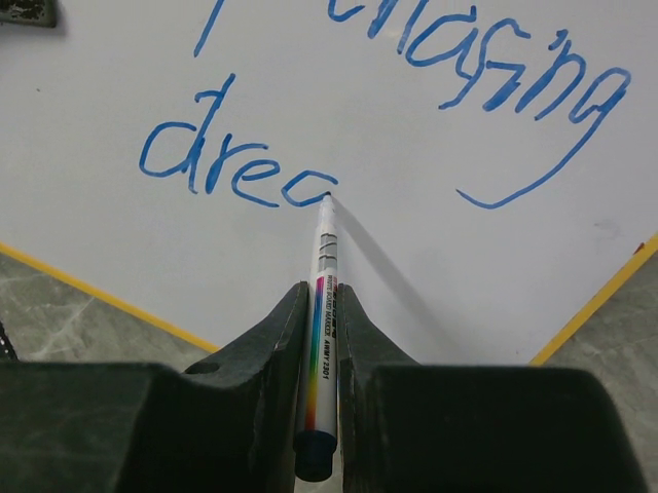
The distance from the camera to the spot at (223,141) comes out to 19.9 cm.
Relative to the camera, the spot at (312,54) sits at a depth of 17.8 cm.
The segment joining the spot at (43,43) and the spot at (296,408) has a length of 20.6 cm.
